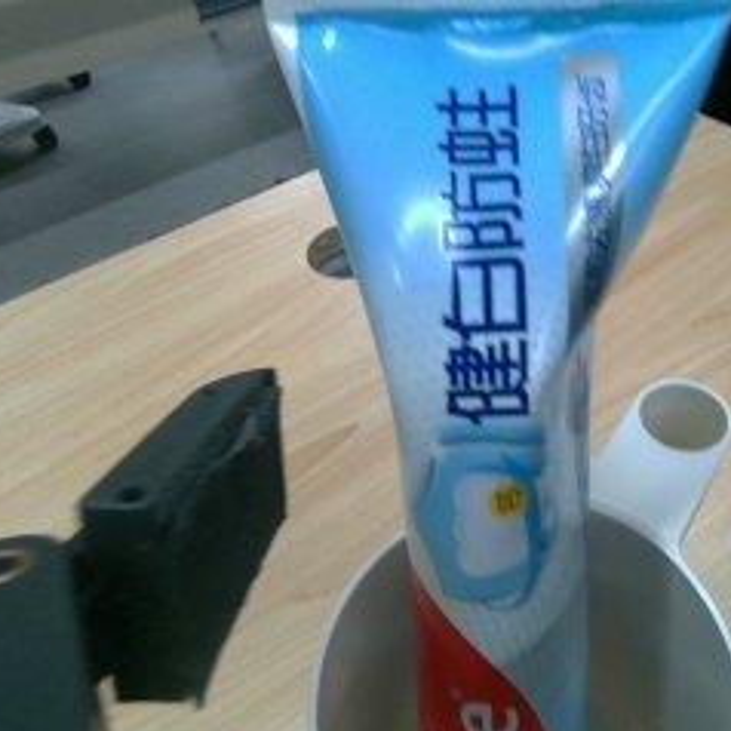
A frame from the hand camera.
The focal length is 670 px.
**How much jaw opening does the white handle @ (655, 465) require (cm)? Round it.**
Roughly 2 cm.

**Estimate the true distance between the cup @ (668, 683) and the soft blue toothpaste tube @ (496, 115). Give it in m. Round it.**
approx 0.12 m

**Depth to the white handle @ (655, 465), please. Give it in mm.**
That's 140 mm.

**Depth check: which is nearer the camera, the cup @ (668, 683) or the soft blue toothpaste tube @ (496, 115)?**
The soft blue toothpaste tube is the nearer one.

